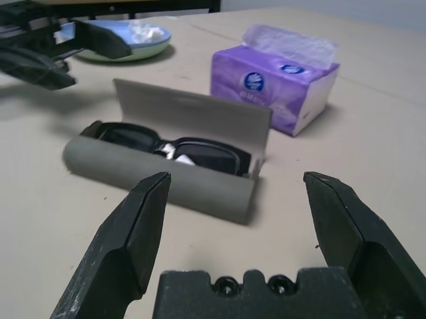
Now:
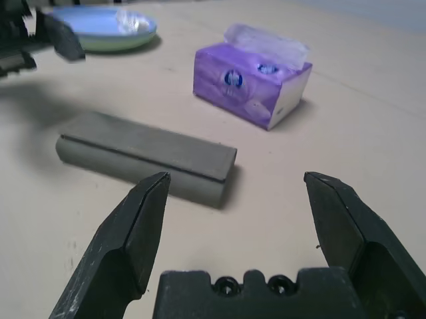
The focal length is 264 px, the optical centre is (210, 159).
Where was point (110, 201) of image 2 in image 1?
hidden
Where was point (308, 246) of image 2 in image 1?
hidden
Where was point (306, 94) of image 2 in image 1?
[332, 100]
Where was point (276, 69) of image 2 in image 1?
[301, 69]
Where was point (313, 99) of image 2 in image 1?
[339, 104]
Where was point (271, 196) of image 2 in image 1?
[303, 209]
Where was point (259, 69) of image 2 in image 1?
[283, 69]
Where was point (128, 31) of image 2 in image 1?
[141, 40]
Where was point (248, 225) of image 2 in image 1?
[279, 243]
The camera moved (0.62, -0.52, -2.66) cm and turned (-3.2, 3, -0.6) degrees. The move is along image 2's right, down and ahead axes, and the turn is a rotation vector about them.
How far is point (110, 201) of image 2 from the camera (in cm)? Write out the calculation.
Match in image 1: hidden, so can't triangulate
Depth ~ 21.0 cm
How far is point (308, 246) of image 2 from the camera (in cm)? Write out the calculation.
Match in image 1: hidden, so can't triangulate
Depth ~ 19.9 cm
